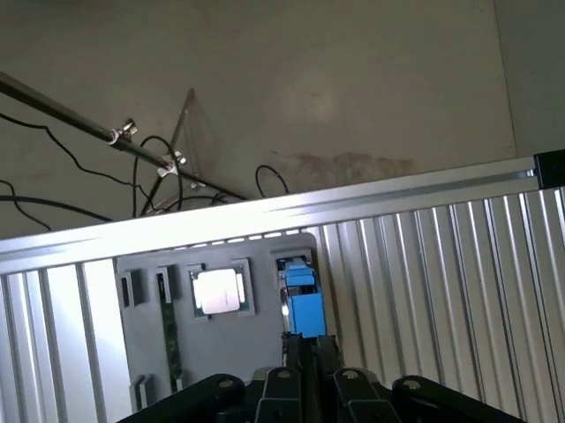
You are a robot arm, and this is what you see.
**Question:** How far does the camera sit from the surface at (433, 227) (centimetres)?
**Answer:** 37.3 centimetres

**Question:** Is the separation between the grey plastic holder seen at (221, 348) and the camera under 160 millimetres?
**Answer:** No

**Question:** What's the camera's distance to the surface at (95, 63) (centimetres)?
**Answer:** 121.0 centimetres

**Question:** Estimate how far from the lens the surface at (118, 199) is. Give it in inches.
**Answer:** 46.7 inches

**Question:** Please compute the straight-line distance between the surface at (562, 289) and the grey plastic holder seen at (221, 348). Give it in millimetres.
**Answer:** 371 millimetres

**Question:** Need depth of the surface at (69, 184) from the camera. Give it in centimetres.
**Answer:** 118.8 centimetres

